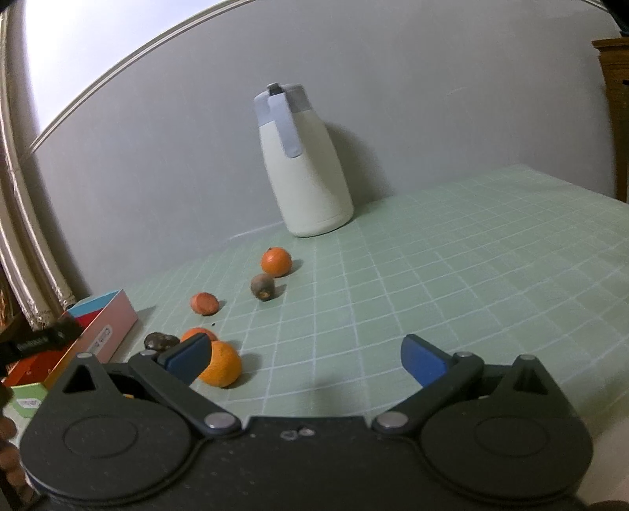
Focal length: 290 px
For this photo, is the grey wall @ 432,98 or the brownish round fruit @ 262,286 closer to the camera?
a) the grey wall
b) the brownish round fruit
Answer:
b
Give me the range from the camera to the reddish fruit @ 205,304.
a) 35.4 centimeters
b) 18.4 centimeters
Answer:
a
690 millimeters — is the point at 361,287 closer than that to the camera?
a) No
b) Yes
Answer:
b
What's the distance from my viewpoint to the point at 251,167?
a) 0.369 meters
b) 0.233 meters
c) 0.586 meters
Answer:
c
